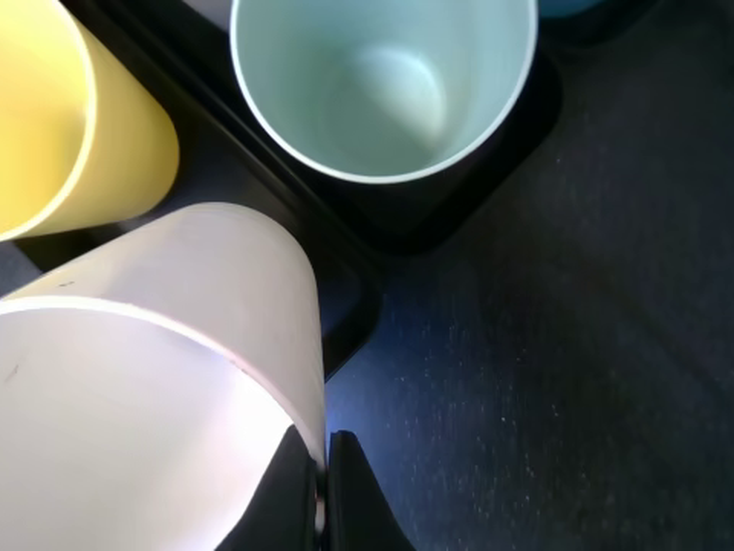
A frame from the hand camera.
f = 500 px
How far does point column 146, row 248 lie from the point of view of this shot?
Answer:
Approx. 9.0 centimeters.
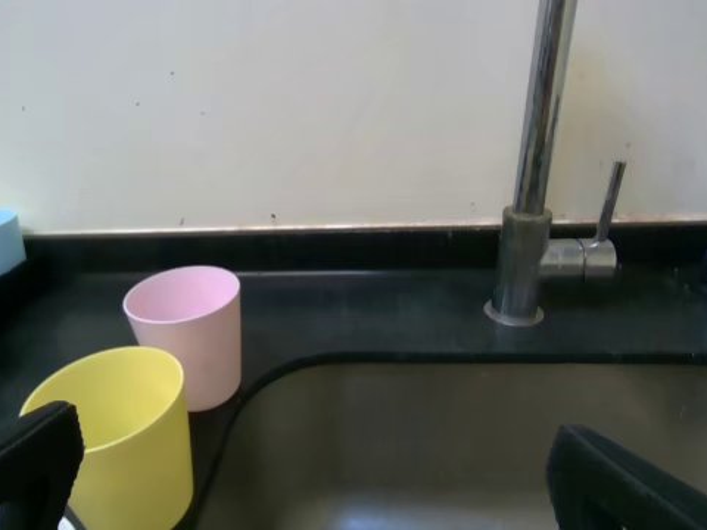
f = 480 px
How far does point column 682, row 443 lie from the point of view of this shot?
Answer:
Approx. 34.4 centimeters.
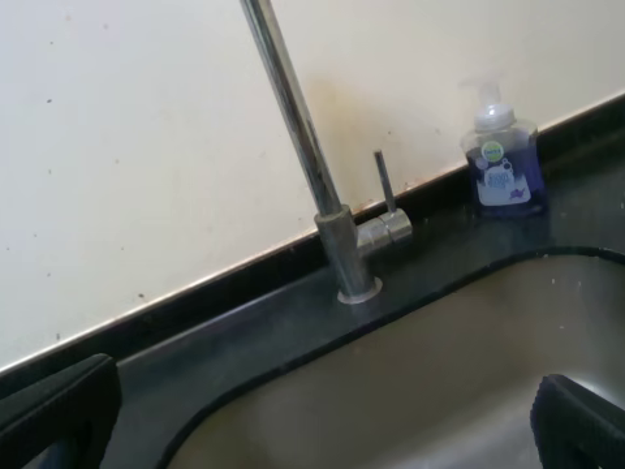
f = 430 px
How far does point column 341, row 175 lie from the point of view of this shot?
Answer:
Approx. 56.1 centimeters.
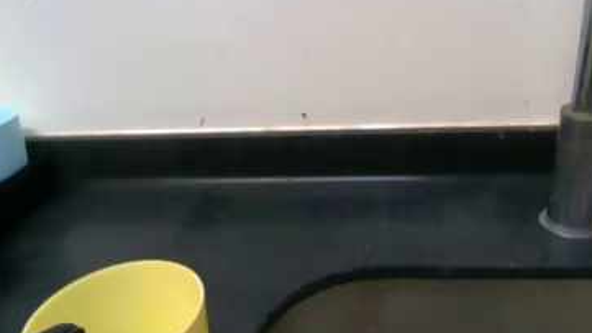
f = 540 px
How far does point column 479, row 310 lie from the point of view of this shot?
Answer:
Approx. 37.4 centimeters.
